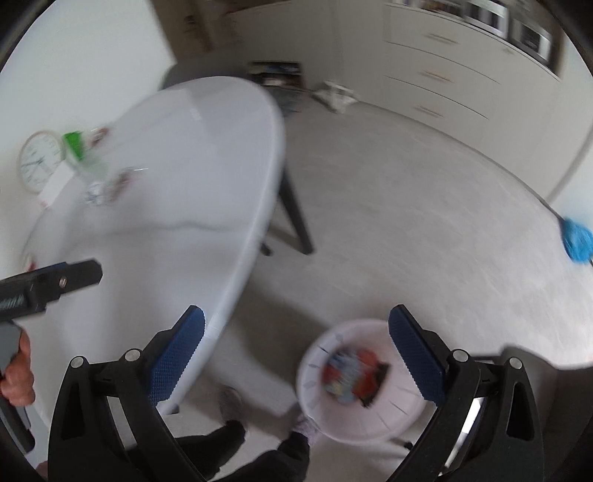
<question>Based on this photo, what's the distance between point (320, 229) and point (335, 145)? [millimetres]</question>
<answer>666 mm</answer>
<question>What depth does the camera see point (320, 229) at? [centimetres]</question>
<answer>111.6 cm</answer>
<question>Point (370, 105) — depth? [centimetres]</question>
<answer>160.5 cm</answer>
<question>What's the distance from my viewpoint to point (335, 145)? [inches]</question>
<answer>55.1 in</answer>
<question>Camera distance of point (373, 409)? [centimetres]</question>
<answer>42.4 cm</answer>
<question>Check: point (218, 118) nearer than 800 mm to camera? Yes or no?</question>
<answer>yes</answer>
